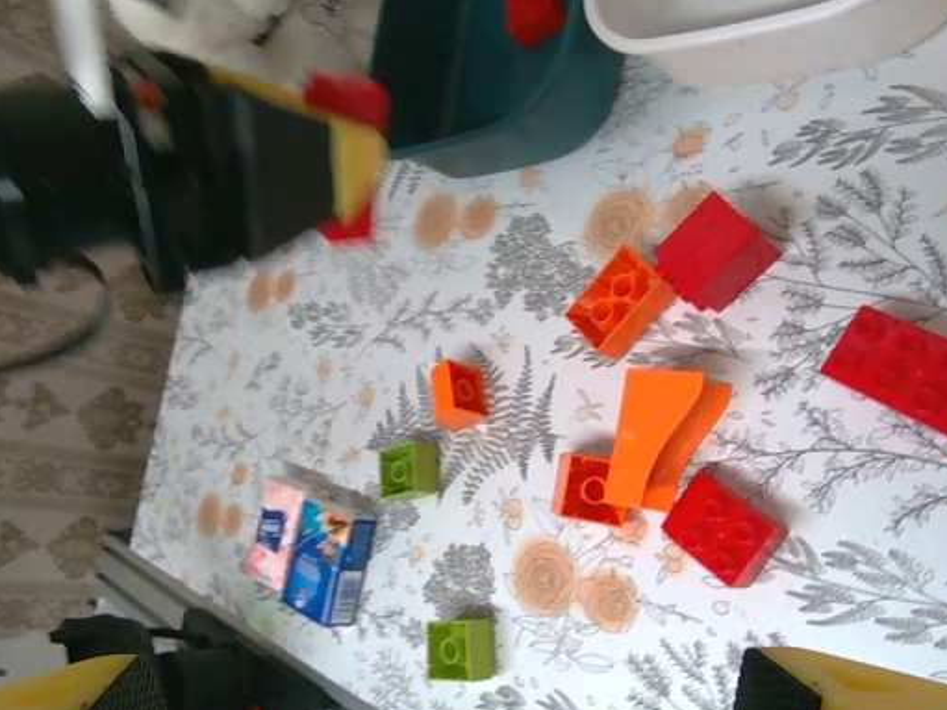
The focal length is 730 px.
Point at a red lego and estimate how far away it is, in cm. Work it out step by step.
Pixel: (927, 377)
Opposite edges: (909, 416), (946, 339)
Apparent size = √((946 − 909)² + (416 − 339)²) = 85 px
Physical size ≈ 3.1 cm
Distance = focal length × physical size ÷ apparent size = 730 × 3.1 ÷ 85 = 26.6 cm
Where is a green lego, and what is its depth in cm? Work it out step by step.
Pixel: (462, 655)
Opposite edges: (429, 650), (493, 650)
Apparent size = 493 − 429 = 64 px
Physical size ≈ 3.7 cm
Distance = focal length × physical size ÷ apparent size = 730 × 3.7 ÷ 64 = 42.2 cm
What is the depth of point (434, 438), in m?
0.461
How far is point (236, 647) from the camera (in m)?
0.548
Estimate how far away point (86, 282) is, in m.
0.740
